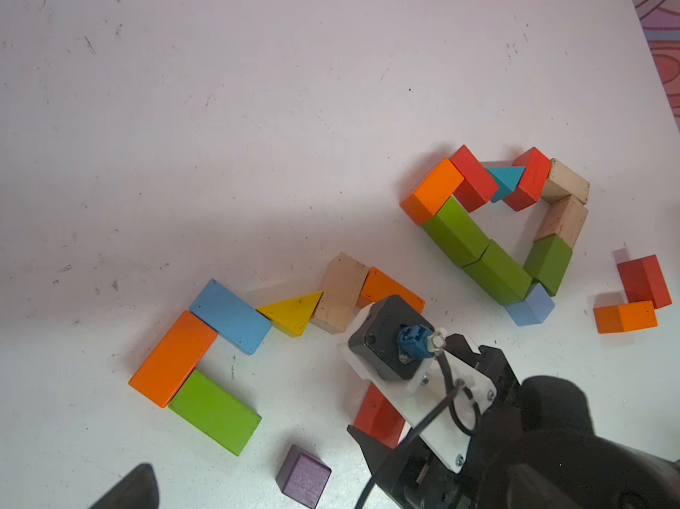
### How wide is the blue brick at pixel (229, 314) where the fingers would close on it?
I'd estimate 2.9 centimetres.

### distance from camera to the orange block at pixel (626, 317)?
The orange block at pixel (626, 317) sits about 40.5 centimetres away.

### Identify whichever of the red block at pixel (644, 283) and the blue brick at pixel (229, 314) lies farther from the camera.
It would be the red block.

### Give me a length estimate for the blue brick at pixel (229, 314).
Estimated 5.7 centimetres.

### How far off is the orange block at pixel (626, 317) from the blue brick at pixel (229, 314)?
About 43.6 centimetres.

